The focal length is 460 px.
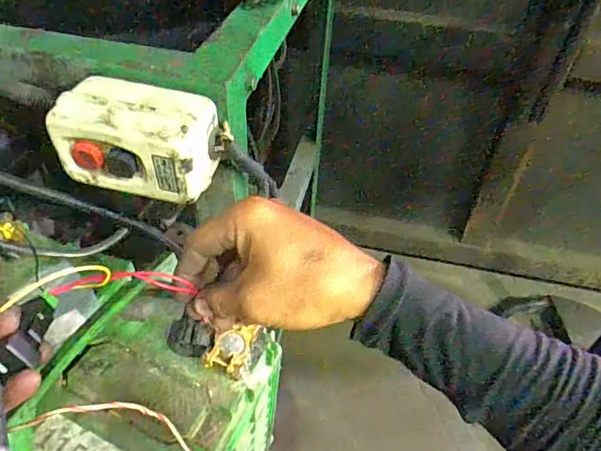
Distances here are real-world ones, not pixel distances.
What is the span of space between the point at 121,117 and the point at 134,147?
0.071ft

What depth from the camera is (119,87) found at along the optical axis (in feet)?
1.033

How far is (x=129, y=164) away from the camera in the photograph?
0.311 m

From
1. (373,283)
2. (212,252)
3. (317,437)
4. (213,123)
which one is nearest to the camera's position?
(373,283)

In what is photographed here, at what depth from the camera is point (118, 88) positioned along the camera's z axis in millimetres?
314

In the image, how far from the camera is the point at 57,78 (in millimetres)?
335

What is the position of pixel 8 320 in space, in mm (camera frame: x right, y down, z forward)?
(-165, 54, 257)

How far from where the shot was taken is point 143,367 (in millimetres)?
342

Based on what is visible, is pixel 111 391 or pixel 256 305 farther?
pixel 111 391

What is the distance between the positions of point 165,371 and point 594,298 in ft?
3.297

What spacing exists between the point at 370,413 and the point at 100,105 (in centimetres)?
81.8

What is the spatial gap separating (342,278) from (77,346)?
7.28 inches

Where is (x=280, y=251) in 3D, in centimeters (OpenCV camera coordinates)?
(-1.1, 1.5, 26.1)

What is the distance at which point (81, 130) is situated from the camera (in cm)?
29.5

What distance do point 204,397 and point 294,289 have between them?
5.15 inches

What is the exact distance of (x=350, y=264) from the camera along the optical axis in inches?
10.17

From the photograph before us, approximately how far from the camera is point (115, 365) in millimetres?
343

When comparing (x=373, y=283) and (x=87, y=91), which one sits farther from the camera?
(x=87, y=91)

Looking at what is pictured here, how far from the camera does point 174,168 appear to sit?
298mm

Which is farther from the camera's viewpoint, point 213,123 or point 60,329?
point 60,329

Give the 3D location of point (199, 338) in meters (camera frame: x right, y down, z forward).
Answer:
(-0.075, 0.084, 0.340)

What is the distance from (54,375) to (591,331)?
1091 millimetres

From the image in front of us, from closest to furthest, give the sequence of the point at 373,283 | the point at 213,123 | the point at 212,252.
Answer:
the point at 373,283 → the point at 212,252 → the point at 213,123
